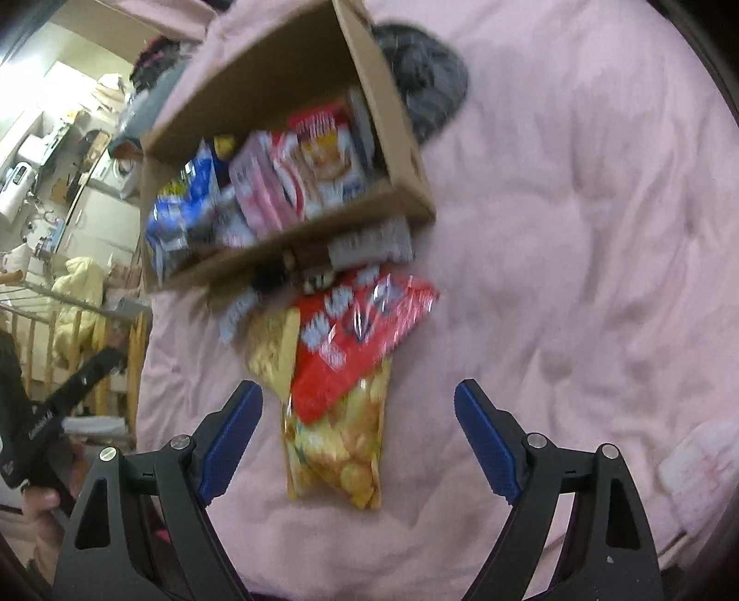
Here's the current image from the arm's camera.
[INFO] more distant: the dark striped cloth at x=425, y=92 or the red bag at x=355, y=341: The dark striped cloth.
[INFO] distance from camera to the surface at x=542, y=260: 15 cm.
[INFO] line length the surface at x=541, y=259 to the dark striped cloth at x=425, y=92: 17 cm.
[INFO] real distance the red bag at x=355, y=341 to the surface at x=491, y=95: 25 cm.
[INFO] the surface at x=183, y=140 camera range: 25 cm.
